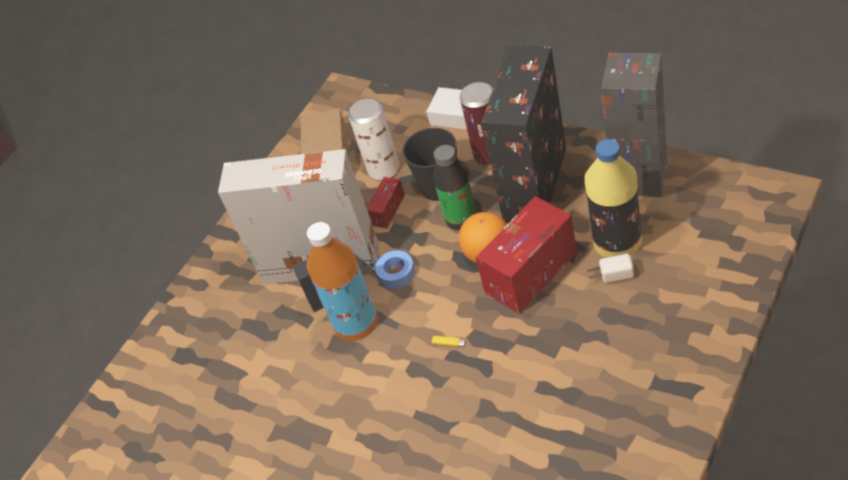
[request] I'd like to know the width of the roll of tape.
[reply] 0.05 meters
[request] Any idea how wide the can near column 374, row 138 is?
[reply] 0.05 meters
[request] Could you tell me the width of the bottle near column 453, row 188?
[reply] 0.05 meters
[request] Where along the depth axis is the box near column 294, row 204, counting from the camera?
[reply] 1.57 meters
